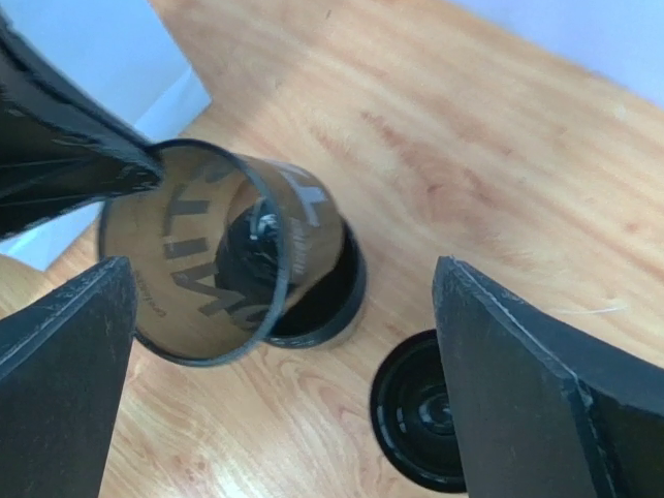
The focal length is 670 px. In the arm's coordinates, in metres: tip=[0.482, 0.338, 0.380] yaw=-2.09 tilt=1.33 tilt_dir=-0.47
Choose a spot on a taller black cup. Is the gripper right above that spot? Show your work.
Taller black cup: at (235, 242)
Spot straight below the gripper: (376, 418)
Offset right in the picture ≈ -0.051 m
Offset up in the picture ≈ 0.064 m
Picture right, in the arm's axes = (cos(yaw), sin(yaw)) = (cos(-2.09), sin(-2.09)) = (-0.496, -0.868)
Picture up, in the arm's axes = (-sin(yaw), cos(yaw)) = (0.868, -0.496)
Move = offset right × picture right + offset up × picture up = -0.051 × (-0.496, -0.868) + 0.064 × (0.868, -0.496) = (0.081, 0.013) m
New position = tip + move = (0.482, 0.338) + (0.081, 0.013) = (0.563, 0.351) m
Distance to move = √(0.081² + 0.013²) = 0.082 m
Lined up (within 0.02 m)? 0.082 ≥ 0.02, so no
